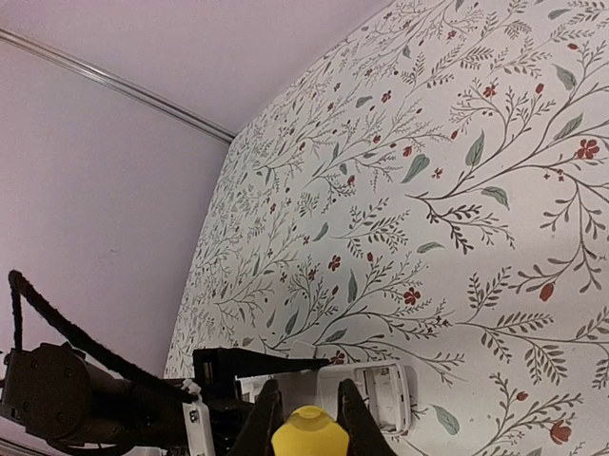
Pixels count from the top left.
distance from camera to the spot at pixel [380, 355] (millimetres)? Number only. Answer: 231
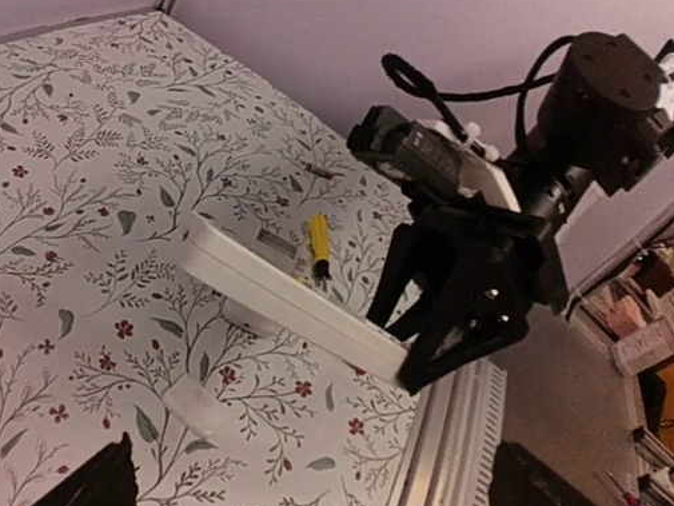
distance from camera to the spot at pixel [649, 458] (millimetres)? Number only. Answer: 680
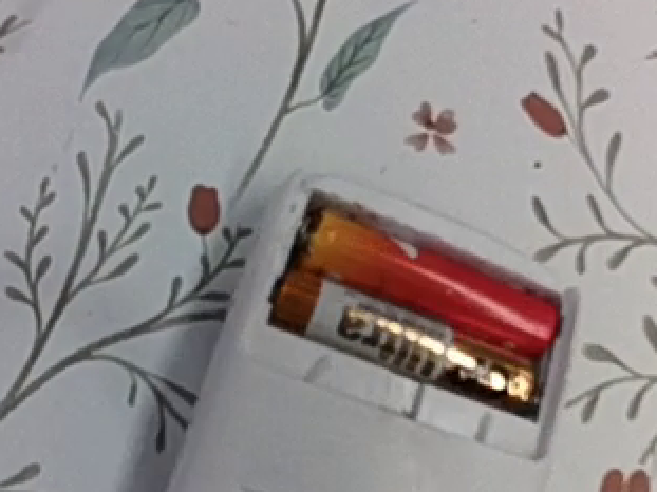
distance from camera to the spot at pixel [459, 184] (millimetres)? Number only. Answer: 130
